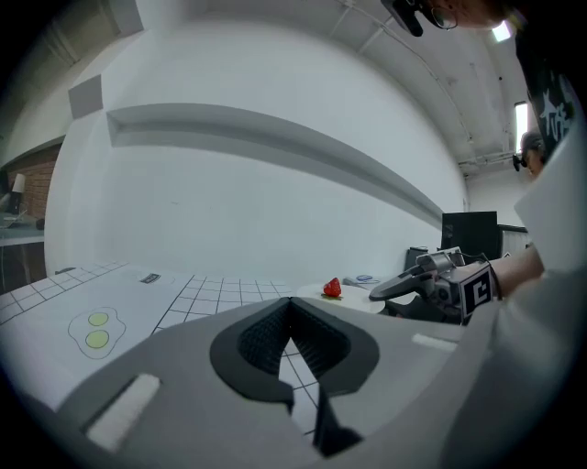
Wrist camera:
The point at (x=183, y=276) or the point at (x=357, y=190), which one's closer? The point at (x=183, y=276)
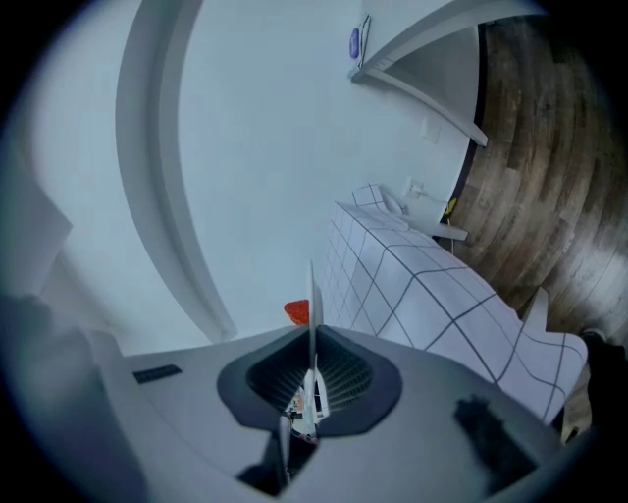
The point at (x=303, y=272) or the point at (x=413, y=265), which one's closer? The point at (x=413, y=265)
